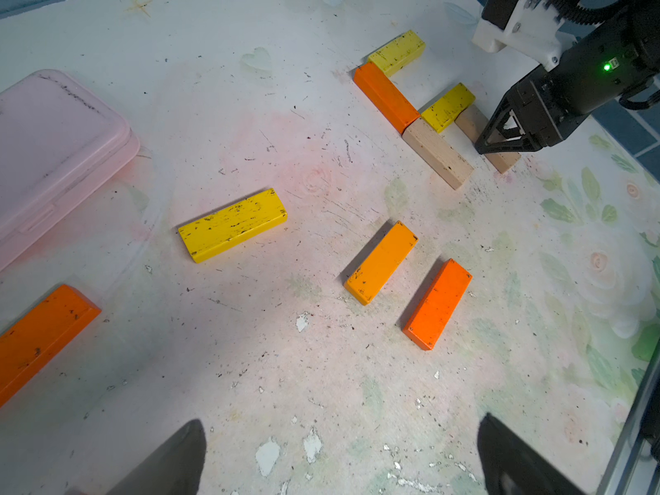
| side offset from the fingertips to the orange block at <434, 312> | Right 8.8 centimeters |
| measured fingertip distance to the orange bar at <384, 95> | 32.5 centimeters |
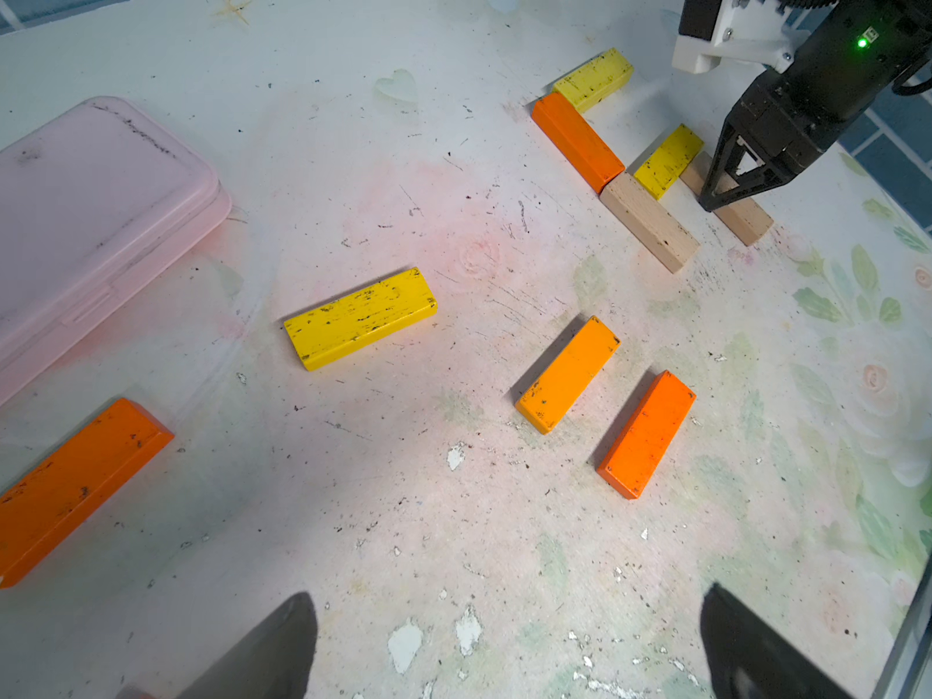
| side offset from the fingertips to the orange bar at <561, 122> | Right 4.4 centimeters |
| measured fingertip distance to the pink case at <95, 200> | 29.0 centimeters |
